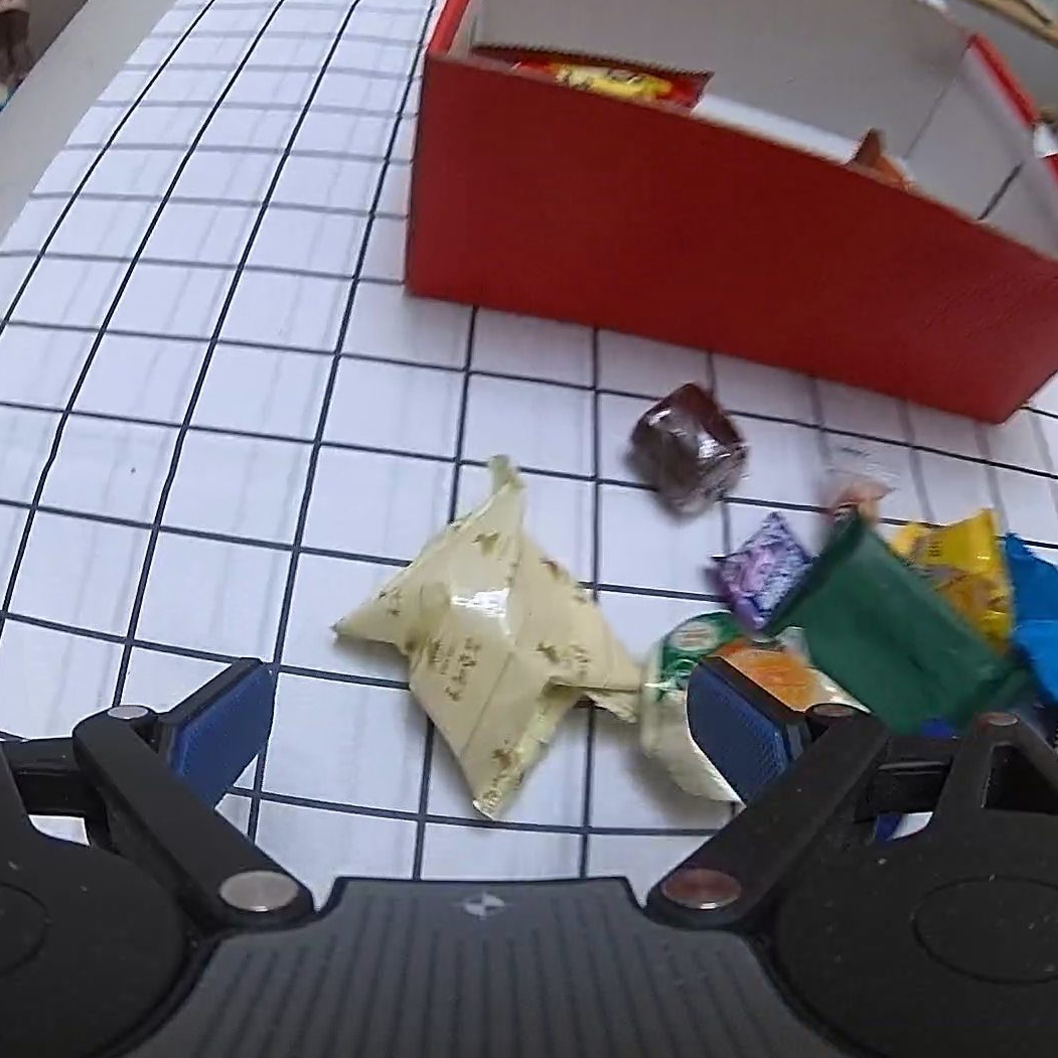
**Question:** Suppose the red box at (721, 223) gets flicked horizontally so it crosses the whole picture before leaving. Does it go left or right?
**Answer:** left

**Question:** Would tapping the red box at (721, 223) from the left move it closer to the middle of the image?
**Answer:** no

